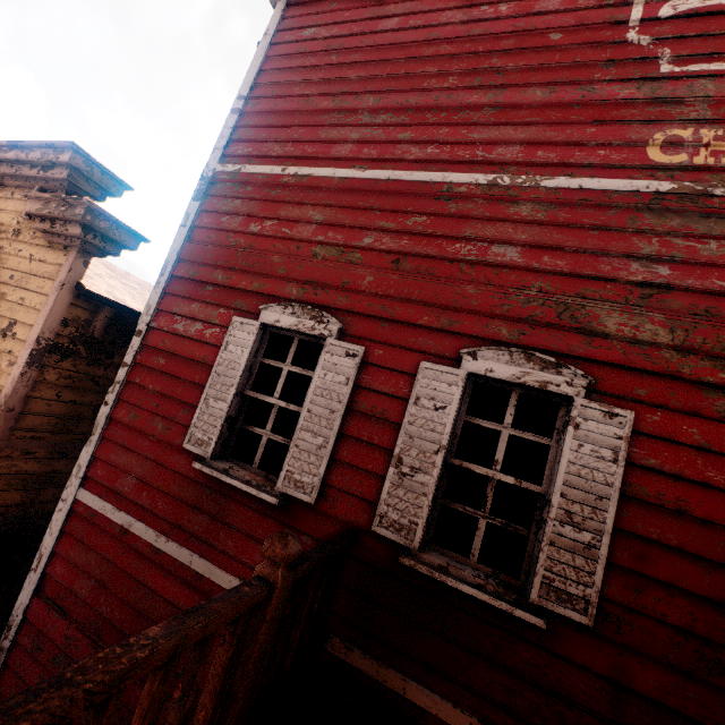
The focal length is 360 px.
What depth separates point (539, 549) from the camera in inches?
94.0

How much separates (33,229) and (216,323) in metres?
3.78

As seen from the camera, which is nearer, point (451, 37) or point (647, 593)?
point (647, 593)

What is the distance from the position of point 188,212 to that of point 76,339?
2396mm

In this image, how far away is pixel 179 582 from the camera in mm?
3213

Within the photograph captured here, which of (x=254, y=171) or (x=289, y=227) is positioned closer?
(x=289, y=227)

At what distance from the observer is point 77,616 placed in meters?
3.46

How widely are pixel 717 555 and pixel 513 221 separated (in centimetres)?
266

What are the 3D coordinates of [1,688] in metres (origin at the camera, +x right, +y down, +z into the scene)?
(-3.48, 3.14, 3.50)

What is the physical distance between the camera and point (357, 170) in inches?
147

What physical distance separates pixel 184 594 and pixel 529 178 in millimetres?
4693

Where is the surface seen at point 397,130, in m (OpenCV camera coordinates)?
(0.36, -2.39, 3.74)

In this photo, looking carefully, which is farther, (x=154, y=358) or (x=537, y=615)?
(x=154, y=358)

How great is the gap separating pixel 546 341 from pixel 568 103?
2.23 meters

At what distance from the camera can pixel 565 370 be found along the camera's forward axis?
103 inches

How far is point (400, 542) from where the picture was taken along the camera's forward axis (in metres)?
2.66

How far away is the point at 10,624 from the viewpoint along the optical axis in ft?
11.9

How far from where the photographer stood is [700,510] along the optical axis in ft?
7.32

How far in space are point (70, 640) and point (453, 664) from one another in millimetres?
3523

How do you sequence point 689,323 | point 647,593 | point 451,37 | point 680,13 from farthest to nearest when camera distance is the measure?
point 451,37 → point 680,13 → point 689,323 → point 647,593

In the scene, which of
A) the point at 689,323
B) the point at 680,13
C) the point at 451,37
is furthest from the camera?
the point at 451,37

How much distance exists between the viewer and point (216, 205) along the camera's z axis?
4.28 metres

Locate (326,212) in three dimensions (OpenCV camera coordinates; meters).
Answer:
(-0.37, -1.55, 3.74)
